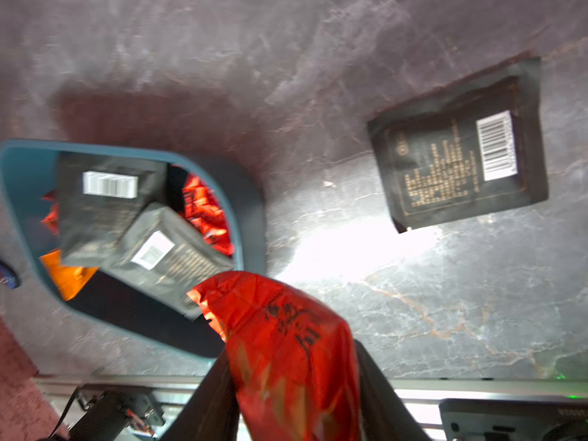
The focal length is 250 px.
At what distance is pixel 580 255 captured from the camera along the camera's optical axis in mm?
159

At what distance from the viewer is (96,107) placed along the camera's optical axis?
0.238 meters

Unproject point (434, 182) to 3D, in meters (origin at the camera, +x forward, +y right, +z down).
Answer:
(0.167, 0.094, -0.024)

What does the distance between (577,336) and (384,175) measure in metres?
0.170

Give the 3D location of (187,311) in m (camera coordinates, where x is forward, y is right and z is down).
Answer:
(0.231, -0.099, 0.079)

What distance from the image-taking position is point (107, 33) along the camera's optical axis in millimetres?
207

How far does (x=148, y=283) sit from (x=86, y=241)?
61mm

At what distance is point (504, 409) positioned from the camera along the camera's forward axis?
0.687ft

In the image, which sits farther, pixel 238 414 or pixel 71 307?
pixel 71 307

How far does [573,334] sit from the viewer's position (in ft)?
0.577

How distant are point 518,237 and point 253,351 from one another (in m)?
0.186

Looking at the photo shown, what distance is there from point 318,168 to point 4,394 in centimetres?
83.1

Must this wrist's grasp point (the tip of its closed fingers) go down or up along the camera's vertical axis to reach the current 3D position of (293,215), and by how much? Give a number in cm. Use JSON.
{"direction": "up", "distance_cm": 5.3}

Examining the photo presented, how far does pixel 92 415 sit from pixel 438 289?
1.795 ft

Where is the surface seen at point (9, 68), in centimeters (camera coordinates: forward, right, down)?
(25.6, -30.3, -15.0)

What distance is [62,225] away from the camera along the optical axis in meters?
0.204

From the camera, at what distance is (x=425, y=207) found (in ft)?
0.573

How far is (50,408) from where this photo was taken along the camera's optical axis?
59.0 cm

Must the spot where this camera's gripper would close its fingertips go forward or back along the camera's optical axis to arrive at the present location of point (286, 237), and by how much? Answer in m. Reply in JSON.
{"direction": "forward", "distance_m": 0.125}

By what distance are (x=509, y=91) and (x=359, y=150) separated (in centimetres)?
8.7

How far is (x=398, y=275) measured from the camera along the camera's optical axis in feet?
0.658

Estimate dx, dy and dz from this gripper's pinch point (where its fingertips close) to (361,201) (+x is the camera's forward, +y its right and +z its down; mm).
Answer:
(93, 52, -63)

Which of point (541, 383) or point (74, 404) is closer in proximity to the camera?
point (541, 383)

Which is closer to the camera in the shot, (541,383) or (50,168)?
(541,383)

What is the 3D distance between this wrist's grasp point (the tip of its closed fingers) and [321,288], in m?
0.135

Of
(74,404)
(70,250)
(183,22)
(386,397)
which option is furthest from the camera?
(74,404)

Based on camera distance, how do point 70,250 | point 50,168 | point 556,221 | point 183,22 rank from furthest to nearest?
point 50,168 → point 70,250 → point 183,22 → point 556,221
